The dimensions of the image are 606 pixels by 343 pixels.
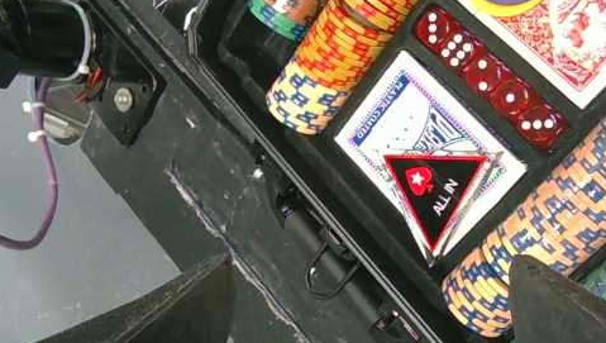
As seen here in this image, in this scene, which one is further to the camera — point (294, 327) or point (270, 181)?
point (294, 327)

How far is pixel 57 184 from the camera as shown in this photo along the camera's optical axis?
1.784ft

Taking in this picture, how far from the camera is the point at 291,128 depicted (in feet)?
1.046

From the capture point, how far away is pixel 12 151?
23.16 inches

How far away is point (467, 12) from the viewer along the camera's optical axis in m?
0.269

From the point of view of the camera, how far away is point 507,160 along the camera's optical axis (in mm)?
256

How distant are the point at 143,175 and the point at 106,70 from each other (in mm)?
92

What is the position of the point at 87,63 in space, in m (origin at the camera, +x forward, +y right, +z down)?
(0.473, -0.171, -0.086)

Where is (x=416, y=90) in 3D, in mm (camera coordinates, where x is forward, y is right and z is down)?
(284, 60, -42)

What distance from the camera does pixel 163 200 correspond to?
45.5 centimetres

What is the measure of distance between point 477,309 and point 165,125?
0.961 ft

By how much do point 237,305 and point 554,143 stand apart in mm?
259

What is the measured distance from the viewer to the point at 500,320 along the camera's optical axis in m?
0.249

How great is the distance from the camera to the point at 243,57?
34.7 centimetres

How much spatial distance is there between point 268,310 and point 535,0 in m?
0.267

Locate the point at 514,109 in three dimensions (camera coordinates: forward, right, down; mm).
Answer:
(256, 102, -30)

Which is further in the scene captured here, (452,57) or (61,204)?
(61,204)

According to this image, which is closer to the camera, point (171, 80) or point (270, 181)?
point (270, 181)

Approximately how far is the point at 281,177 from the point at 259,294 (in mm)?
114

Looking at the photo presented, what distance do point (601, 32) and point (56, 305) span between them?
0.538 meters

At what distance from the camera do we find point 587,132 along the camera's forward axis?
0.767 feet

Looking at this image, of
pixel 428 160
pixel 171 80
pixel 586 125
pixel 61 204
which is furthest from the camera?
pixel 61 204

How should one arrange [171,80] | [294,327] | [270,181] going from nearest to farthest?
[270,181], [294,327], [171,80]
